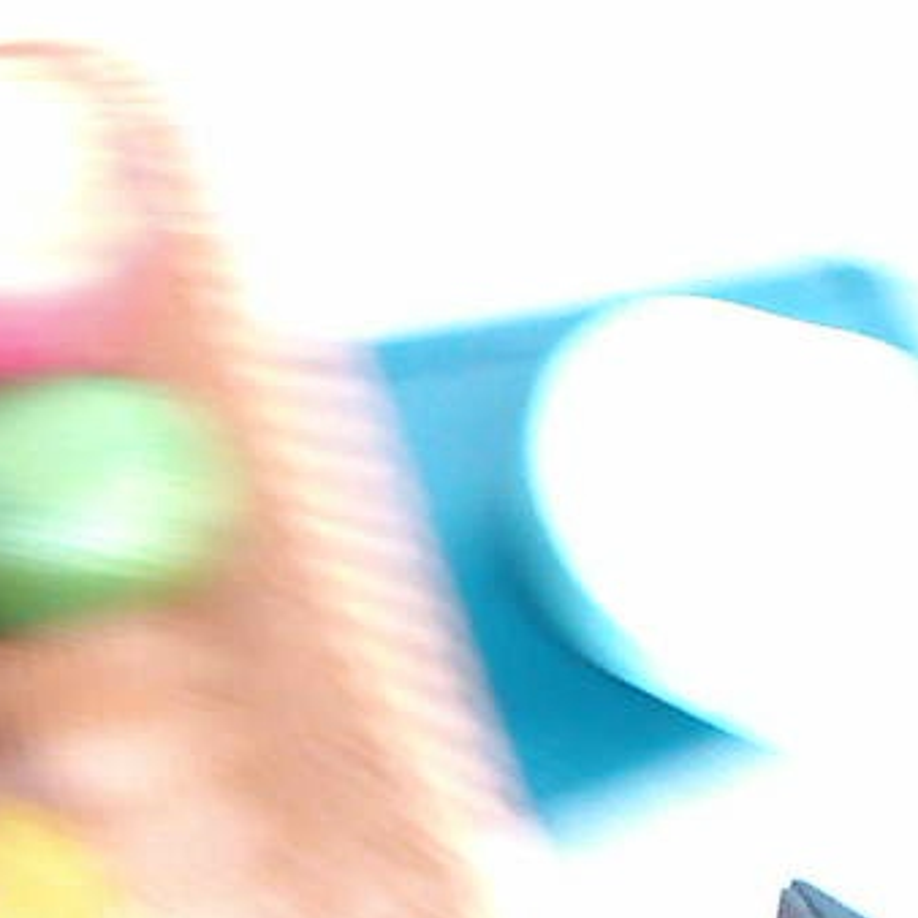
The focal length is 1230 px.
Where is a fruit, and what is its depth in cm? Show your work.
Location: (12, 509)
Edges: (1, 386), (58, 619)
Apparent span = sqrt((58 - 1)^2 + (619 - 386)^2) = 240 px
Physical span: about 5.3 cm
Depth = focal length * physical span / apparent span = 1230 * 5.3 / 240 = 27.2 cm
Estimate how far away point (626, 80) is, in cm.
46.4
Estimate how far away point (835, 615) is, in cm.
34.6
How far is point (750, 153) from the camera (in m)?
0.472
